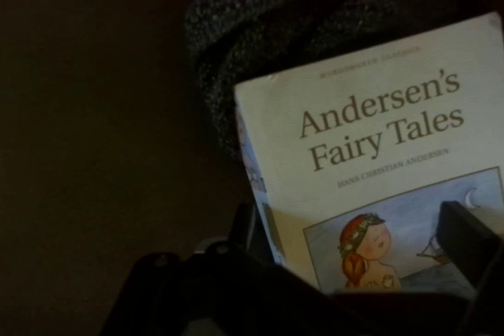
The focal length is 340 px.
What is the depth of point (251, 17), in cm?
14.0
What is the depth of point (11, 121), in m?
0.14
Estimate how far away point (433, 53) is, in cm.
16.1
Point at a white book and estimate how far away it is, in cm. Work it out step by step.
Position in the image: (385, 116)
Opposite edges: (360, 50), (425, 282)
Apparent size = sqrt((425 - 360)^2 + (282 - 50)^2) = 241 px
True size ≈ 12.2 cm
Depth = focal length * true size / apparent size = 340 * 12.2 / 241 = 17.2 cm
